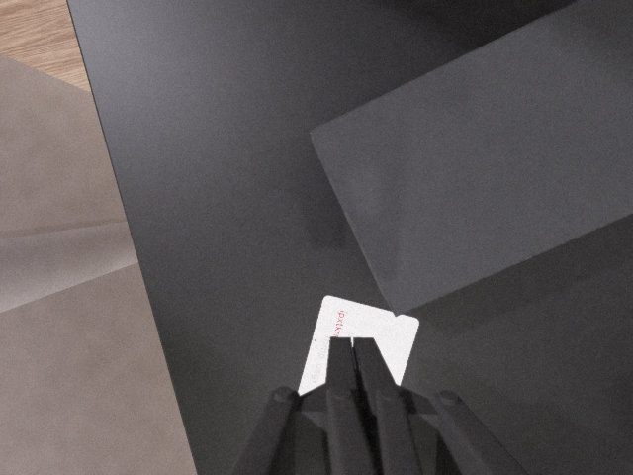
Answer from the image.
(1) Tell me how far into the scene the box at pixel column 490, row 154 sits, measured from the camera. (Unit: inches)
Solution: 5.3
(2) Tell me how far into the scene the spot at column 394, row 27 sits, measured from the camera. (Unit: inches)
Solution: 6.8
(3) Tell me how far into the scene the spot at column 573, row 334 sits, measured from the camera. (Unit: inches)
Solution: 7.5
